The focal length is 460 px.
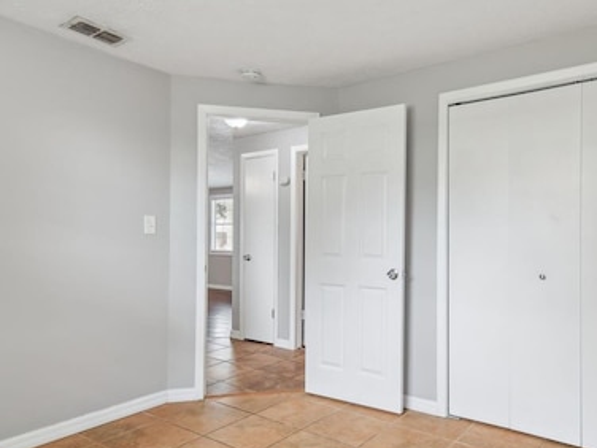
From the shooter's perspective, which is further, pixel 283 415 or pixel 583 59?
pixel 283 415

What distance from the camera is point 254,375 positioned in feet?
12.8

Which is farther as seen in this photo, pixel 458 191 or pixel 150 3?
pixel 458 191

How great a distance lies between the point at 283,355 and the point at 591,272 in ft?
9.96

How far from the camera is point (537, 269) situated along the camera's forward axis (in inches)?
100

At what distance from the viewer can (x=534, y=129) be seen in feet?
8.54

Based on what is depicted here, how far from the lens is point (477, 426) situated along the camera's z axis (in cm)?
272

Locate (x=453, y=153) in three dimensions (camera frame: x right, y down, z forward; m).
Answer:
(1.01, -0.45, 2.92)

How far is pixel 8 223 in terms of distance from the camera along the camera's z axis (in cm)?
255

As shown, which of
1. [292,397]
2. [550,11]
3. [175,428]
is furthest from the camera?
[292,397]

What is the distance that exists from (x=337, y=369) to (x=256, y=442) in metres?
0.88

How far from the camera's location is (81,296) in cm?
285

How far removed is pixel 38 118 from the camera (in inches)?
106

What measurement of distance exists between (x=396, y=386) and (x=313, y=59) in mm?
2214

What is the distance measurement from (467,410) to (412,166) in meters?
1.64

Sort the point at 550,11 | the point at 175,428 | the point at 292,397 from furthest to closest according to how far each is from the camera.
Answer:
the point at 292,397 → the point at 175,428 → the point at 550,11

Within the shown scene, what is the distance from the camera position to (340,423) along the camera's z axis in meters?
2.85

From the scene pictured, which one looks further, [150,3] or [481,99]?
[481,99]

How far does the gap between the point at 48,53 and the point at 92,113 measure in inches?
14.9

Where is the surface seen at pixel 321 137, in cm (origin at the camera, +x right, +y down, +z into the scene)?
(18, -63, 343)

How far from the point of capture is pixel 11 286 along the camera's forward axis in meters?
2.55

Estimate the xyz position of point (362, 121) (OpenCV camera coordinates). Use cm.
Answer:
(46, -71, 321)

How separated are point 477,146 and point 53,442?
9.97 ft
